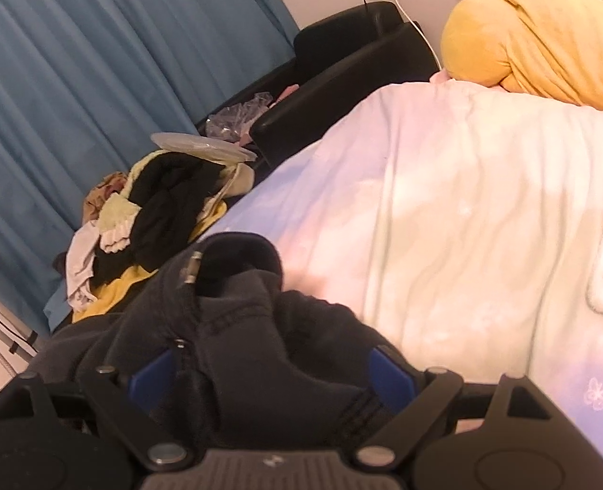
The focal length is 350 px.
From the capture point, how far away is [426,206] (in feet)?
1.07

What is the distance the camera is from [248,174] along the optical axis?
1023 millimetres

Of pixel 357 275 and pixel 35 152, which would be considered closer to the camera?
pixel 357 275

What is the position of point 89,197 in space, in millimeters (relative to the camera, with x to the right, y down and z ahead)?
(-752, -183, 1098)

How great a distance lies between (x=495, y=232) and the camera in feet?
0.90

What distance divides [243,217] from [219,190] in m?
0.57

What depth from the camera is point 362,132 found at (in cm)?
48.8

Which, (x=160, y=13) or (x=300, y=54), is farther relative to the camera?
(x=300, y=54)

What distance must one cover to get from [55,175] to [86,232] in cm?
34.2

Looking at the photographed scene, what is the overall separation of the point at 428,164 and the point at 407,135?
0.257 feet

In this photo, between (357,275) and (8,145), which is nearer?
(357,275)

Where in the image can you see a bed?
(469, 208)

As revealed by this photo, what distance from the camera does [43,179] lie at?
1082 millimetres

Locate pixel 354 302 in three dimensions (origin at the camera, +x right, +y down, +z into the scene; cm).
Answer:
(4.5, 4.7, 29.1)

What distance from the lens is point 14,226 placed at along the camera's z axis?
1.05 meters

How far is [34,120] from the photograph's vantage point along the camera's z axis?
1.00m

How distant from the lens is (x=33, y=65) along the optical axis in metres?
0.92

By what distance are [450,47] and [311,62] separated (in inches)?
39.09

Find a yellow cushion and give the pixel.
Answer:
[555,37]
